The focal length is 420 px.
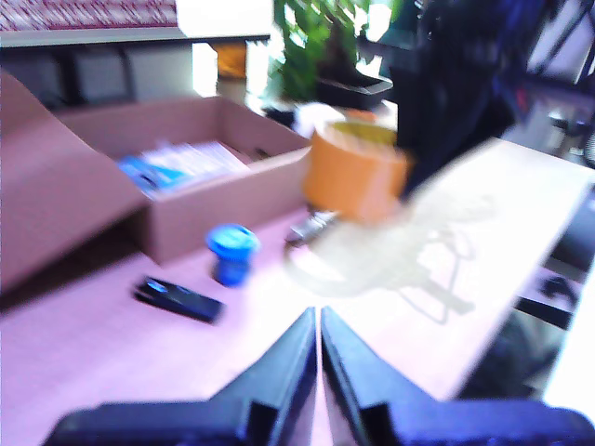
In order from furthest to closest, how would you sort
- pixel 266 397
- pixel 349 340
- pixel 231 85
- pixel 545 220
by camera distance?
pixel 231 85 > pixel 545 220 > pixel 349 340 > pixel 266 397

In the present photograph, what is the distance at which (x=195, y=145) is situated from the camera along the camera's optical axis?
56.3cm

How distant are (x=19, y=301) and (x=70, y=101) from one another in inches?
15.03

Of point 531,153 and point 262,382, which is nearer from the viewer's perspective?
point 262,382

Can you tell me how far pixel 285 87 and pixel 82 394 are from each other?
2.199ft

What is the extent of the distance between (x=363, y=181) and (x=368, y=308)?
0.130 metres

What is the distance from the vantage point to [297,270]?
37.6 centimetres

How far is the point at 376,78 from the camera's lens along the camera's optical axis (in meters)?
0.828

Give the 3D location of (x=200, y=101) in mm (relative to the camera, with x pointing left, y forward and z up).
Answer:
(138, 542, 167)

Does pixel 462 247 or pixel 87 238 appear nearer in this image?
pixel 87 238

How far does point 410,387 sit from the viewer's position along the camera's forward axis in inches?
3.29

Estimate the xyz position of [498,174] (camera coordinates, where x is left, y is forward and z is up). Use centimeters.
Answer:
(-28.3, 62.6, 8.5)

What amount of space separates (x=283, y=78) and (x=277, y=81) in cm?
1.2

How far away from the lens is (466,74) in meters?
0.231

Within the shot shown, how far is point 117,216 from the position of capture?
30.1cm

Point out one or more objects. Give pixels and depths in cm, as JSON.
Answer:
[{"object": "tape roll", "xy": [358, 171], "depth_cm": 25.6}, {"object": "box", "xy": [215, 190], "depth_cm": 35.7}]

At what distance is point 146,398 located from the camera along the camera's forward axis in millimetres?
257

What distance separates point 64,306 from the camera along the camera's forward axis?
308mm
